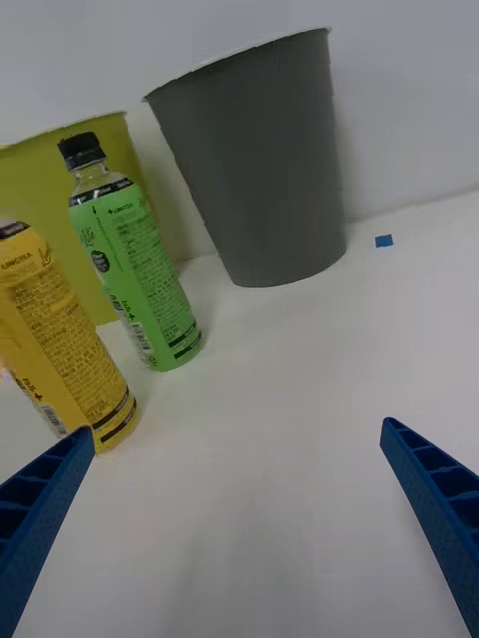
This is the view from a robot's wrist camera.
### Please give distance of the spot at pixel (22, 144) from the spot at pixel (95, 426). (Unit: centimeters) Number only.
30.5

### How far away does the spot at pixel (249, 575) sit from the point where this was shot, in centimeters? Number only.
18.3

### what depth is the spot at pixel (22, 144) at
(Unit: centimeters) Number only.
39.6

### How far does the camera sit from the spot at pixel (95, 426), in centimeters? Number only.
27.9

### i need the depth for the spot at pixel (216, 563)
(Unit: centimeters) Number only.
19.2

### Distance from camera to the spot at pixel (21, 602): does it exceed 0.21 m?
No.

